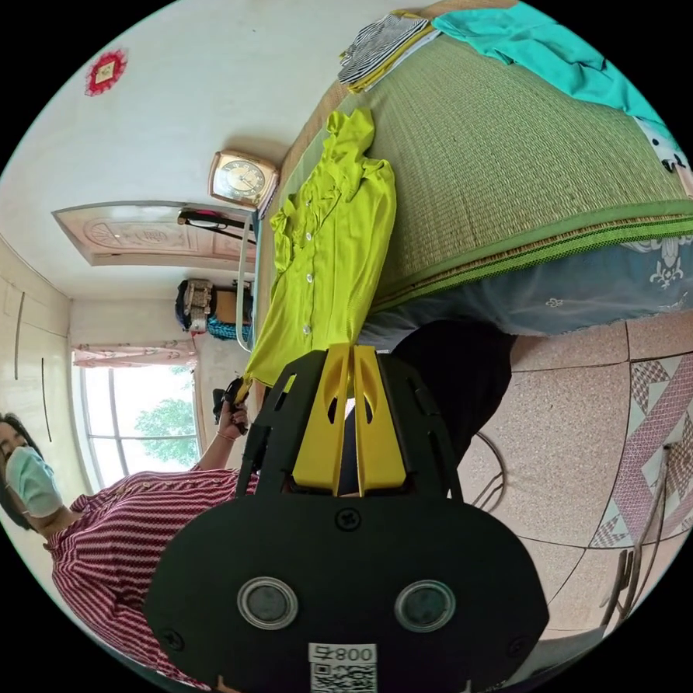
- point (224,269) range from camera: 2.08m
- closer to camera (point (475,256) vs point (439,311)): point (475,256)
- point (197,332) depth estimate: 2.66m
